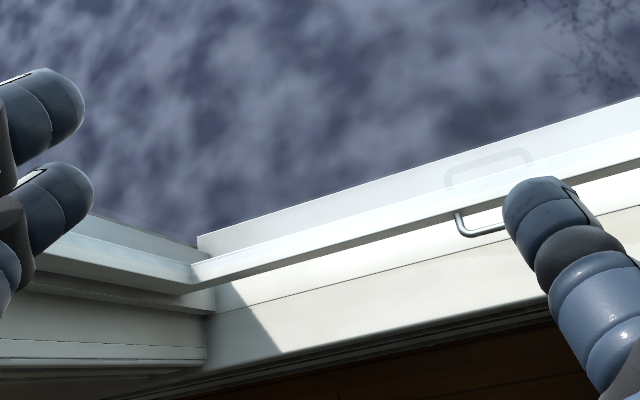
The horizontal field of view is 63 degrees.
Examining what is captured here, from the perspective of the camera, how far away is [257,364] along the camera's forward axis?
134.5 centimetres

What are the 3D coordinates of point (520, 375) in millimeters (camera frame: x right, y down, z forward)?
(493, 432, 1283)

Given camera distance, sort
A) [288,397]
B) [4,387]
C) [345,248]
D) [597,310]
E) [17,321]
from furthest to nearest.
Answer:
[288,397] > [4,387] > [345,248] > [17,321] > [597,310]

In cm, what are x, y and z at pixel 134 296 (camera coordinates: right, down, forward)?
(-25.7, 13.4, 72.2)

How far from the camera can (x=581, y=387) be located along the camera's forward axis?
4.027ft

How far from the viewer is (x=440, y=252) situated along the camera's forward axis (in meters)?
0.78

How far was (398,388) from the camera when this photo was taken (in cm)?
138.6

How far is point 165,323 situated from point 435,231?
43.9 centimetres

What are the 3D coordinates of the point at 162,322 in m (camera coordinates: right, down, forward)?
(-0.242, 0.188, 0.802)

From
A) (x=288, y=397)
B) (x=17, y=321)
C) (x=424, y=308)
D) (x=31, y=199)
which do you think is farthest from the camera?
(x=288, y=397)

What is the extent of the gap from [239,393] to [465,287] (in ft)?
3.37

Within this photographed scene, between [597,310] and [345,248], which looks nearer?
[597,310]

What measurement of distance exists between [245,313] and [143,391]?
30.50 inches

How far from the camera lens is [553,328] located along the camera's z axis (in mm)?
1284

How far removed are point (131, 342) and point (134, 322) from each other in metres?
0.03

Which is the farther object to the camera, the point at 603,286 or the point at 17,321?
the point at 17,321

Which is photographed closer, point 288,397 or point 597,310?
point 597,310

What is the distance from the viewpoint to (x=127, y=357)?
2.342 ft

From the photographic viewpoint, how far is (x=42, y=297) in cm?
61.6

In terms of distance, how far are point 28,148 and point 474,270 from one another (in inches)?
28.34

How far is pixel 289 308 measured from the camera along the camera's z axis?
85.0cm

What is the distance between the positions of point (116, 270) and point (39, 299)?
0.295ft

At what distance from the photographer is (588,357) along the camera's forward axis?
0.298 feet
